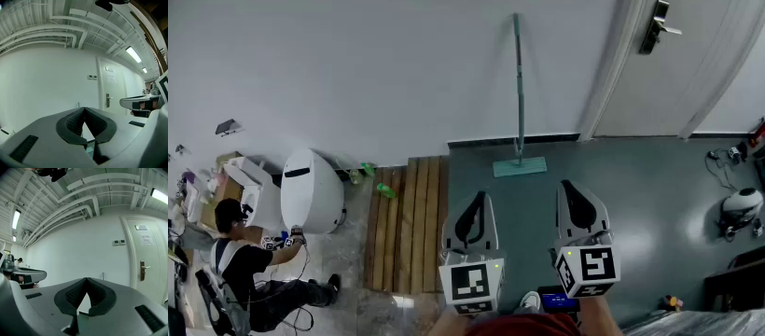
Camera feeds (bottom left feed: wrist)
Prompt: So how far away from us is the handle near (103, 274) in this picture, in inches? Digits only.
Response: 30.4

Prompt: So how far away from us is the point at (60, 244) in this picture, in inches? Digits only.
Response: 52.1

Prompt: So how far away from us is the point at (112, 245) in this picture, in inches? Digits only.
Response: 32.2

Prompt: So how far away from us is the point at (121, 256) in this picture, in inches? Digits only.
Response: 28.5

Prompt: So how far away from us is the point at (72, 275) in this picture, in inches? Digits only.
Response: 39.0

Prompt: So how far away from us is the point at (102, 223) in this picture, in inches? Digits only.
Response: 38.9

